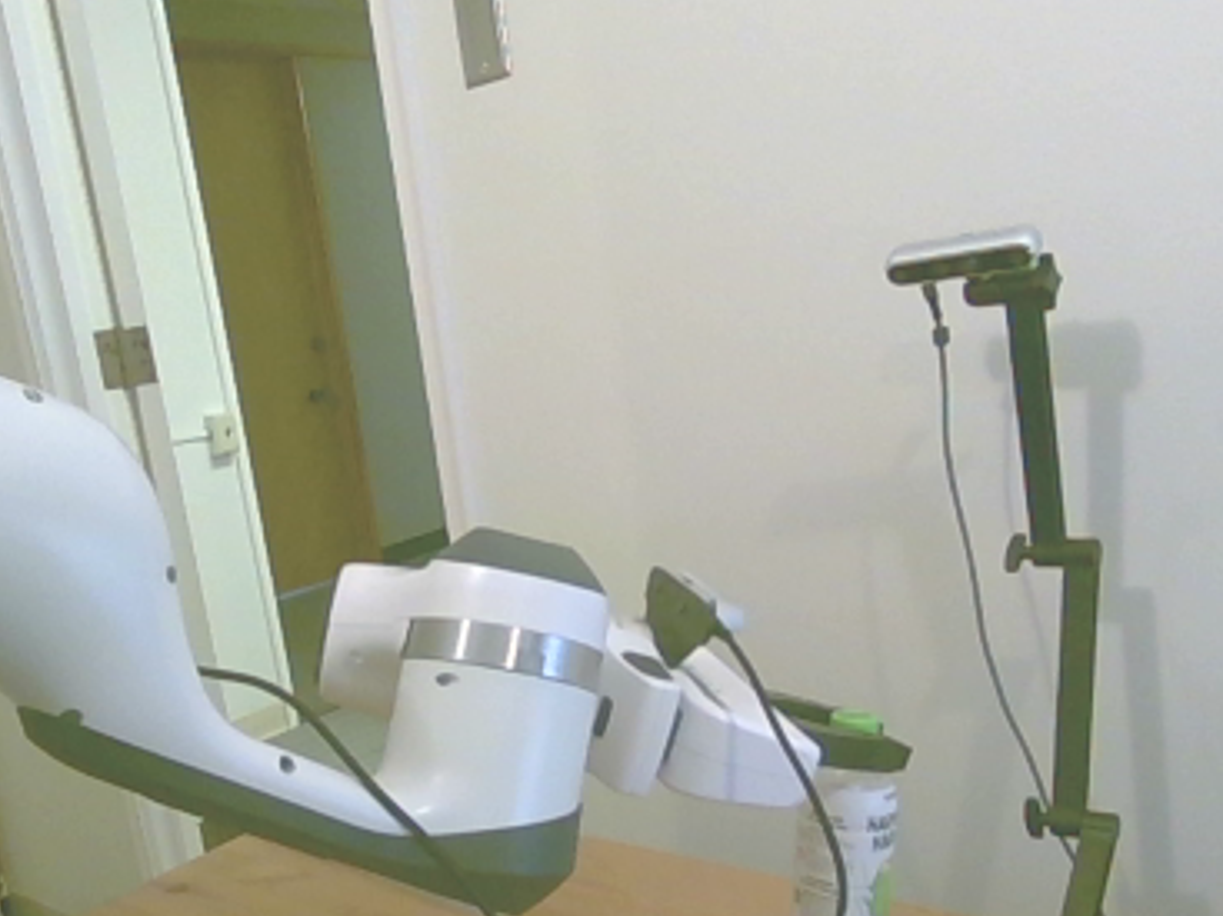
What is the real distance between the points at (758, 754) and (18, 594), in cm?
36.5
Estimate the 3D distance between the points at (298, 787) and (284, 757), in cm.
1.4
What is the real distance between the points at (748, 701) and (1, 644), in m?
0.402
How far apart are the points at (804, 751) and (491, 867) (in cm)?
18.6
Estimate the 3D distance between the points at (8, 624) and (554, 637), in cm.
23.6
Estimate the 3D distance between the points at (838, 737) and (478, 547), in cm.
26.4
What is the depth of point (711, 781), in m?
0.672
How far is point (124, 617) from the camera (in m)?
0.492
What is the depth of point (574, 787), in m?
0.619
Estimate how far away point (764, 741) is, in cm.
66.8
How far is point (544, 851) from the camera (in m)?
0.599
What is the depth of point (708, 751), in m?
0.669
